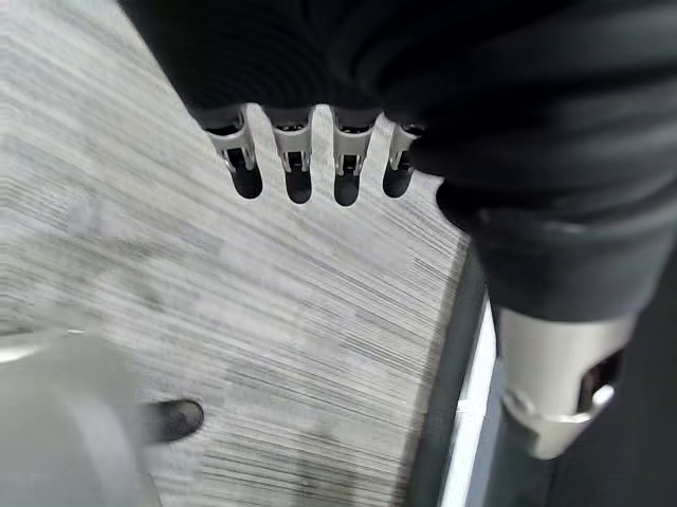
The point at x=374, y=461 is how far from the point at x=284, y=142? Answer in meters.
About 0.769 metres.
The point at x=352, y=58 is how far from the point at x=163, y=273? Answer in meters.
About 0.624 metres.
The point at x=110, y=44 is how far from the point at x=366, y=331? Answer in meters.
About 0.737 metres.
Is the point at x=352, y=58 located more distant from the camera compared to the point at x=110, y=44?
Nope.
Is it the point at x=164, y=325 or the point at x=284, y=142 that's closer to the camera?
The point at x=284, y=142.
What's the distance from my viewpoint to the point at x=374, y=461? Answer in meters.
About 0.745 metres.
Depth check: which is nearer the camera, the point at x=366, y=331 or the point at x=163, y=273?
The point at x=163, y=273.
